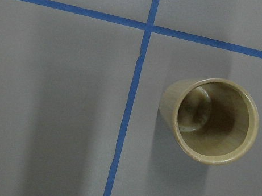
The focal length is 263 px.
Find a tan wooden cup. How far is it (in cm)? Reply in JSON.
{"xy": [215, 120], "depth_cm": 35.7}
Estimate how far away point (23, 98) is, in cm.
38.2
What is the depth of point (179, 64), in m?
0.378
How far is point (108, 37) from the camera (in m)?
0.380
